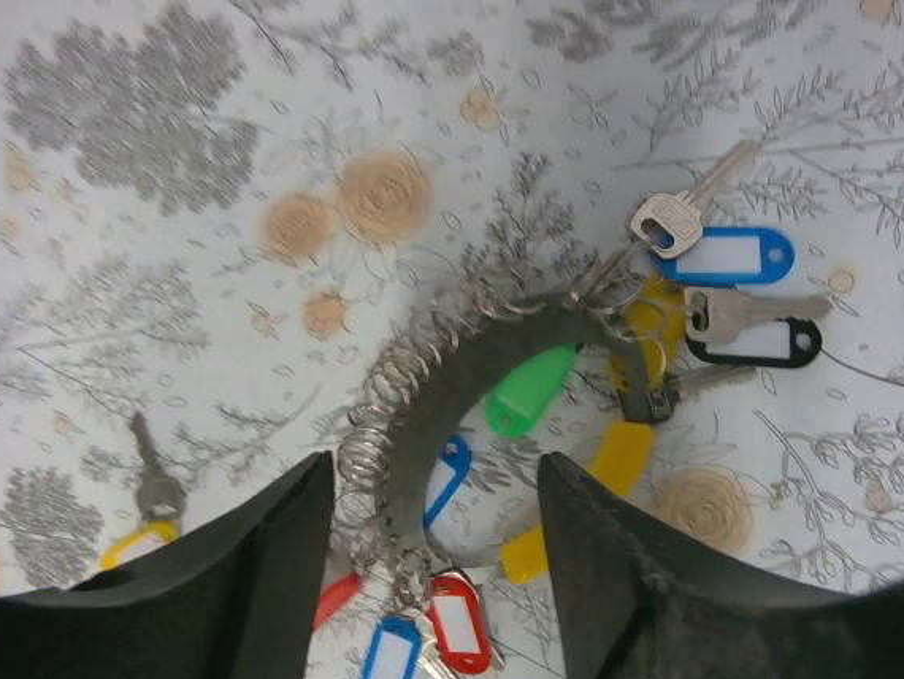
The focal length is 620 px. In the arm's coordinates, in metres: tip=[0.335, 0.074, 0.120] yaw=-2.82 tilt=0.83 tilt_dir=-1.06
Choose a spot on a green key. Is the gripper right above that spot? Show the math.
Green key: pixel (517, 403)
Spot straight below the gripper: (493, 418)
Gap right in the picture ≈ 0.010 m
Gap up in the picture ≈ 0.006 m
Picture right, in the arm's axes = (cos(yaw), sin(yaw)) = (cos(-2.82), sin(-2.82)) = (-0.949, -0.316)
Picture up, in the arm's axes = (-sin(yaw), cos(yaw)) = (0.316, -0.949)
Move = gap right * picture right + gap up * picture up = 0.010 * (-0.949, -0.316) + 0.006 * (0.316, -0.949) = (-0.008, -0.009) m
Goal = tip + move = (0.335, 0.074) + (-0.008, -0.009) = (0.327, 0.065) m
Length of the move = sqrt((-0.008)^2 + (-0.009)^2) = 0.012 m
Lined up (within 0.02 m)? 0.012 < 0.02, so yes
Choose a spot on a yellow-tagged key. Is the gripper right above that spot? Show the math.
Yellow-tagged key: pixel (627, 444)
Spot straight below the gripper: (493, 418)
Gap right in the picture ≈ 0.052 m
Gap up in the picture ≈ -0.008 m
Picture right, in the arm's axes = (cos(yaw), sin(yaw)) = (cos(-2.82), sin(-2.82)) = (-0.949, -0.316)
Picture up, in the arm's axes = (-sin(yaw), cos(yaw)) = (0.316, -0.949)
Move = gap right * picture right + gap up * picture up = 0.052 * (-0.949, -0.316) + (-0.008) * (0.316, -0.949) = (-0.052, -0.009) m
Goal = tip + move = (0.335, 0.074) + (-0.052, -0.009) = (0.283, 0.065) m
Length of the move = sqrt((-0.052)^2 + (-0.009)^2) = 0.053 m
Lined up (within 0.02 m)? 0.053 >= 0.02, so no
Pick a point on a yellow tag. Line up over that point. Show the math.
Yellow tag: pixel (146, 538)
Spot straight below the gripper: (493, 418)
Gap right in the picture ≈ -0.164 m
Gap up in the picture ≈ -0.061 m
Picture right, in the arm's axes = (cos(yaw), sin(yaw)) = (cos(-2.82), sin(-2.82)) = (-0.949, -0.316)
Picture up, in the arm's axes = (-sin(yaw), cos(yaw)) = (0.316, -0.949)
Move = gap right * picture right + gap up * picture up = -0.164 * (-0.949, -0.316) + (-0.061) * (0.316, -0.949) = (0.136, 0.110) m
Goal = tip + move = (0.335, 0.074) + (0.136, 0.110) = (0.471, 0.184) m
Length of the move = sqrt(0.136^2 + 0.110^2) = 0.175 m
Already lined up (within 0.02 m)? 0.175 >= 0.02, so no
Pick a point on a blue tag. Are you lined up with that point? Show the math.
Blue tag: pixel (731, 254)
Spot straight below the gripper: (493, 418)
Gap right in the picture ≈ 0.090 m
Gap up in the picture ≈ 0.064 m
Picture right, in the arm's axes = (cos(yaw), sin(yaw)) = (cos(-2.82), sin(-2.82)) = (-0.949, -0.316)
Picture up, in the arm's axes = (-sin(yaw), cos(yaw)) = (0.316, -0.949)
Move = gap right * picture right + gap up * picture up = 0.090 * (-0.949, -0.316) + 0.064 * (0.316, -0.949) = (-0.065, -0.089) m
Goal = tip + move = (0.335, 0.074) + (-0.065, -0.089) = (0.270, -0.015) m
Length of the move = sqrt((-0.065)^2 + (-0.089)^2) = 0.110 m
Lined up (within 0.02 m)? 0.110 >= 0.02, so no
